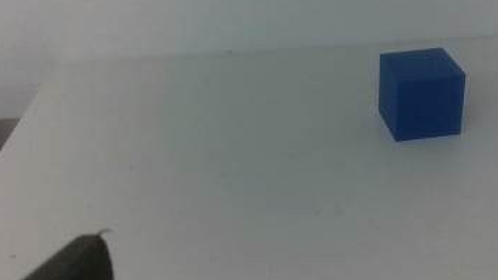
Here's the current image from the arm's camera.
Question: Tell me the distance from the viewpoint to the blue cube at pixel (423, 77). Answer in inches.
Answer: 17.9 inches

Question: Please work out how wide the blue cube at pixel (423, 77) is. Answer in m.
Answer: 0.064 meters

